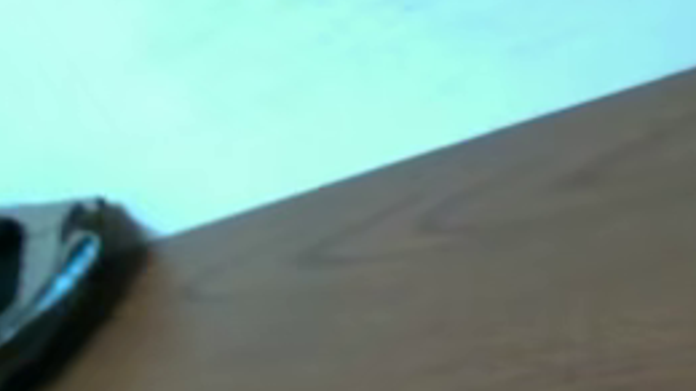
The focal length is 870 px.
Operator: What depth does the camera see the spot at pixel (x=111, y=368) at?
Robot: Estimated at 60.2cm.
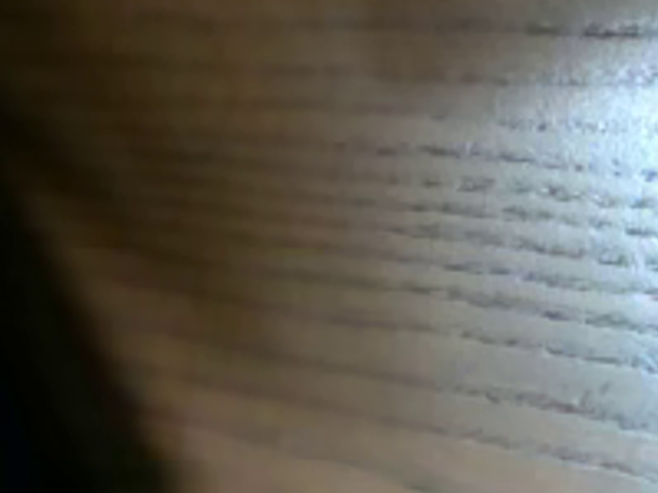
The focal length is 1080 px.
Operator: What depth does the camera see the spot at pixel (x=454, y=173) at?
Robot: Estimated at 12.5cm.
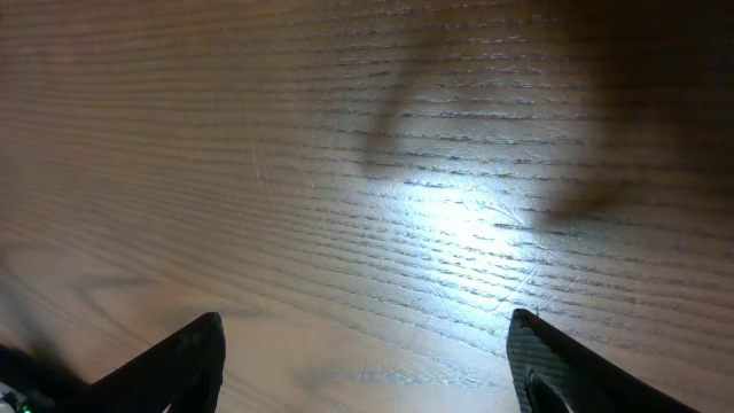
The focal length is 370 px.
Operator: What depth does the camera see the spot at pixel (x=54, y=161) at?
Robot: Estimated at 20.0cm.
